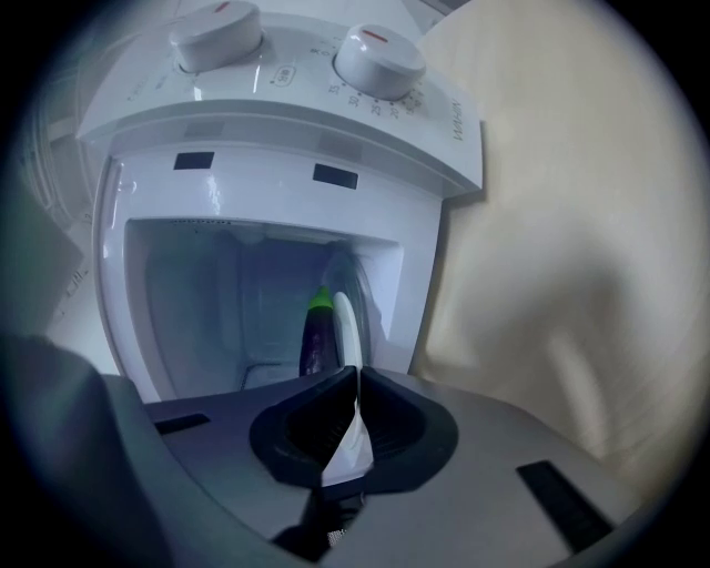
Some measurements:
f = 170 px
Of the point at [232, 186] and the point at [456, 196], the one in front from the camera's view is the point at [232, 186].
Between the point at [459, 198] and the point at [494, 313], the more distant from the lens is the point at [459, 198].
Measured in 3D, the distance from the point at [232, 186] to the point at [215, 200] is 1.1 centimetres.
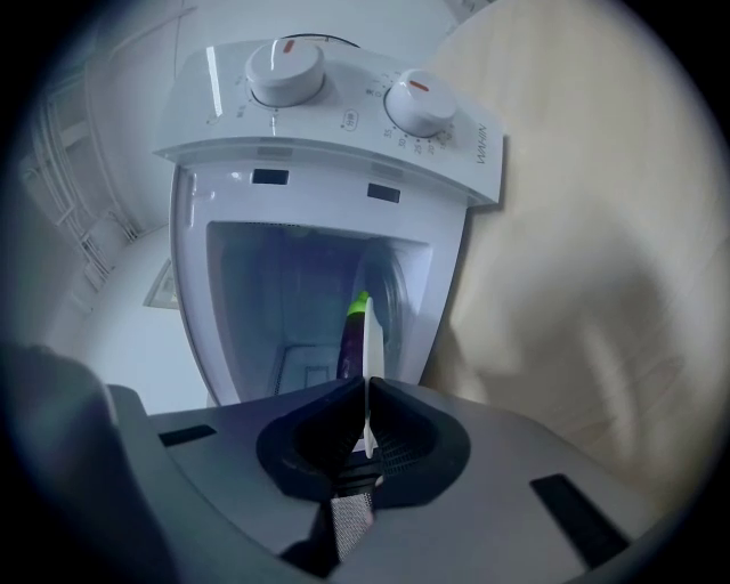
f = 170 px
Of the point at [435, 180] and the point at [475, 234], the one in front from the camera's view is the point at [435, 180].
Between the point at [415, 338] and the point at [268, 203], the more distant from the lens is the point at [415, 338].
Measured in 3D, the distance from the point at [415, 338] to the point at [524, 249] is 13.2 centimetres.
